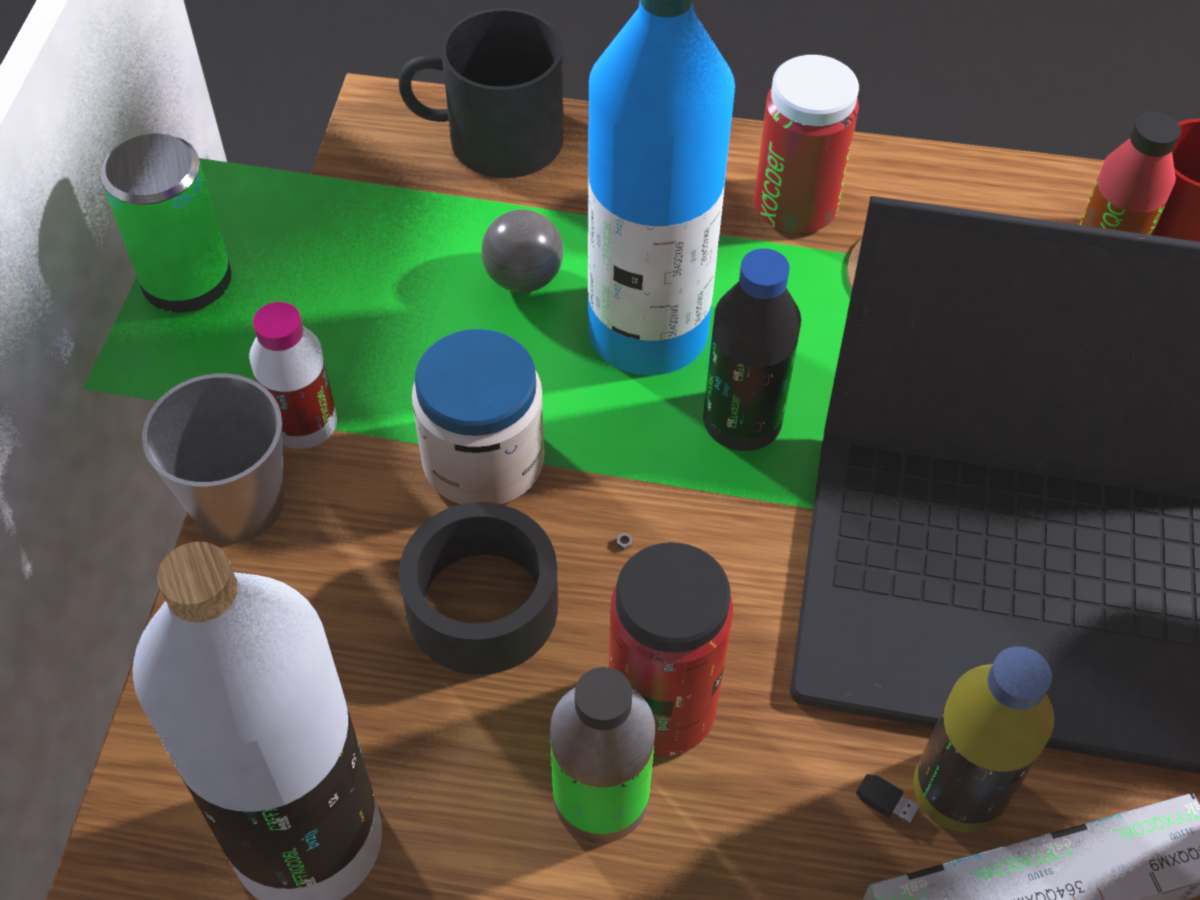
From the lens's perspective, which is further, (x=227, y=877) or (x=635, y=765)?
(x=227, y=877)

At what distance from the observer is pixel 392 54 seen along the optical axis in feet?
7.640

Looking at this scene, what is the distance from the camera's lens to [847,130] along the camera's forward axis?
3.538 feet

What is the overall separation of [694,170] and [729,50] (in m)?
1.495

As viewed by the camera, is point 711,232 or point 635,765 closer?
point 635,765

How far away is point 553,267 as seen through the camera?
1.093 metres

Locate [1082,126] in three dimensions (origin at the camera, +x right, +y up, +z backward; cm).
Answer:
(71.6, 48.0, -225.3)

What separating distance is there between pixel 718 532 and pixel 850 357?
14.4cm

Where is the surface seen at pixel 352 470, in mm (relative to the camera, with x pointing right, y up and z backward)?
(-169, -14, -1034)

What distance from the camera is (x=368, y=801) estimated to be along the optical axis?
835mm

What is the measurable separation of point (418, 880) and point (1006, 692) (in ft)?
1.150

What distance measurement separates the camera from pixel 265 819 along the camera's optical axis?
746 millimetres

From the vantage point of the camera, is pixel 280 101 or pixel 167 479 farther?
pixel 280 101

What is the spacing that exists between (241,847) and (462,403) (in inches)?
11.88

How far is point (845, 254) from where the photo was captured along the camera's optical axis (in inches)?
45.20

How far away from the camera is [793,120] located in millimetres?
1067

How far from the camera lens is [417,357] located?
1089 mm
